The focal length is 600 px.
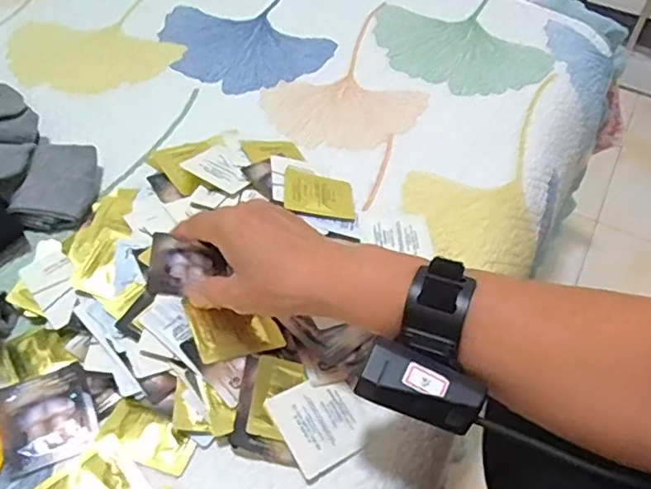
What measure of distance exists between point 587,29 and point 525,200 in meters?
0.331

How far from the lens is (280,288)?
0.379m

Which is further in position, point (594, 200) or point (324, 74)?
point (594, 200)

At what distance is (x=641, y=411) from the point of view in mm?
314

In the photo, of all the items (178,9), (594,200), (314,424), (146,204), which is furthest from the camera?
(594,200)

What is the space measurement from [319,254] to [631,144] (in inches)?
45.89

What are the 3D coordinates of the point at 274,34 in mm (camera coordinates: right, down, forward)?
(-63, -262, 745)

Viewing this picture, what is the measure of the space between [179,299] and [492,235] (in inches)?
11.21

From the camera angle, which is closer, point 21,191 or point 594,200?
point 21,191

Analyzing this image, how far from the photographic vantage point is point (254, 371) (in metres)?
0.424

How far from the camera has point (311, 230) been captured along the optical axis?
1.340 feet

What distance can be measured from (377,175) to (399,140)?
5.9 centimetres

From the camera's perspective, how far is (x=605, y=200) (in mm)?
1173

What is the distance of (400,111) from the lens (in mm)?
647

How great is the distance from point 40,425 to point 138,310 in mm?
99

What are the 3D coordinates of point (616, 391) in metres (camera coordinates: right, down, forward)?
(0.155, 0.079, 0.319)

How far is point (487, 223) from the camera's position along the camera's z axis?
549 millimetres

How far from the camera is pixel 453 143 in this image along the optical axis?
0.616m

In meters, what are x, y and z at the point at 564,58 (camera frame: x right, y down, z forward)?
(0.292, -0.228, 0.730)

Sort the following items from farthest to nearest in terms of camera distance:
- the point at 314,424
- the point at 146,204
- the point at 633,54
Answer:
the point at 633,54, the point at 146,204, the point at 314,424

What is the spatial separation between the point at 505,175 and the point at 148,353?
1.244ft

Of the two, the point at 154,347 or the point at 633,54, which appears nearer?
the point at 154,347

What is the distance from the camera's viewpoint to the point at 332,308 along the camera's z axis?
37.0cm
